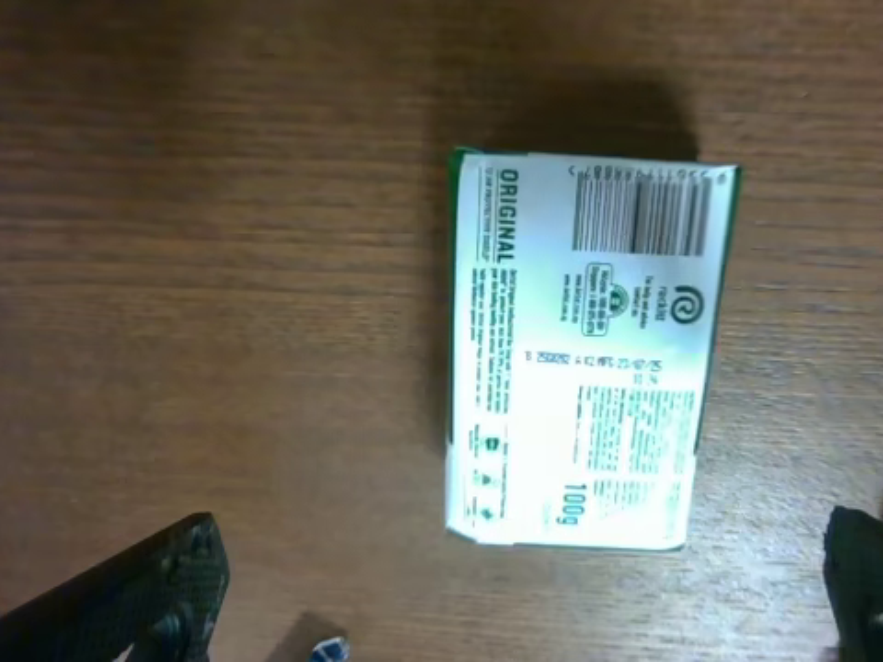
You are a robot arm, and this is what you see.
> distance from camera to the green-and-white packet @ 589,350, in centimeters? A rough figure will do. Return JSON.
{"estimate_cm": 12}
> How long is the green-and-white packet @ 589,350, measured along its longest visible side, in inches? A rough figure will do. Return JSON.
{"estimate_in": 3}
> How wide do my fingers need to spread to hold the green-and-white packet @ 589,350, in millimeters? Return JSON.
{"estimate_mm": 53}
